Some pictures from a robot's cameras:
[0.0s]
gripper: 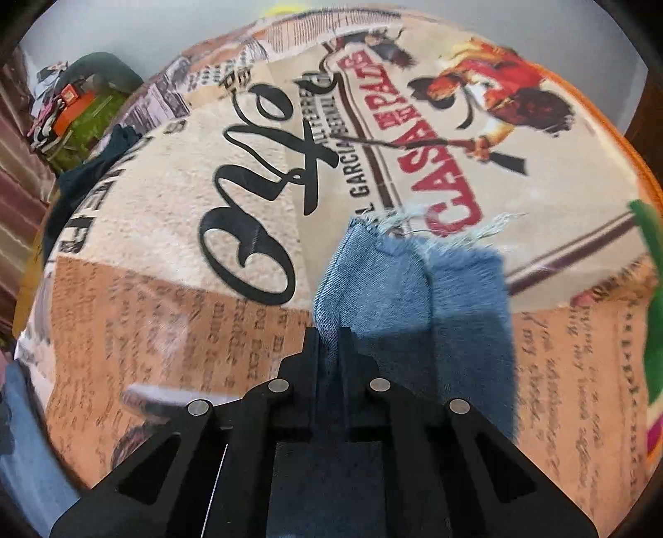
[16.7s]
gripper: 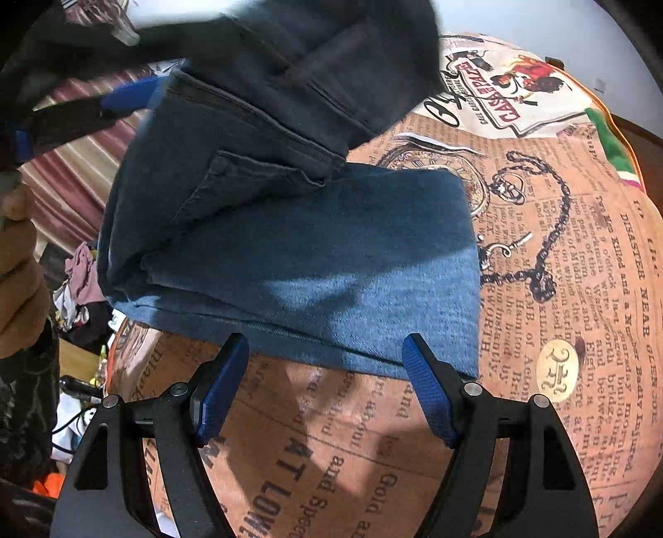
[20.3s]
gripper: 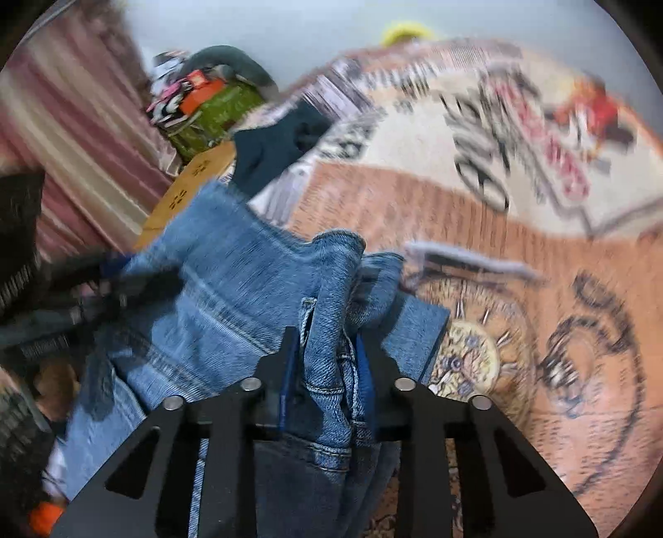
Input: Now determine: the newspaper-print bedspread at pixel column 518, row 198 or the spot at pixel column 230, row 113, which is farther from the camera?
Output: The spot at pixel column 230, row 113
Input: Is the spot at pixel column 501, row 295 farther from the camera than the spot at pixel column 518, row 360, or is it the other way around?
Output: The spot at pixel column 501, row 295
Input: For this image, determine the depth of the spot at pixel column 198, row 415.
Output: Around 0.060 metres
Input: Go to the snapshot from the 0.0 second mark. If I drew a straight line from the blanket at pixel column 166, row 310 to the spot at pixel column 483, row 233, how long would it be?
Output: Around 0.178 metres
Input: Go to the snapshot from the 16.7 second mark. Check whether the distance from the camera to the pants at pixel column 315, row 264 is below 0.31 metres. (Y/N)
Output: Y
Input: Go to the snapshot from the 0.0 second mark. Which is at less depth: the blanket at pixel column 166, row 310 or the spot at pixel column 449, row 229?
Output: The blanket at pixel column 166, row 310
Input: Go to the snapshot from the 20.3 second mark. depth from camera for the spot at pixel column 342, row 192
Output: Around 0.210 metres
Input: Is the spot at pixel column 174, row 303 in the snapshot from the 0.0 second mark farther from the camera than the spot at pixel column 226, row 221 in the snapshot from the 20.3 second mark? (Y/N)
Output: N
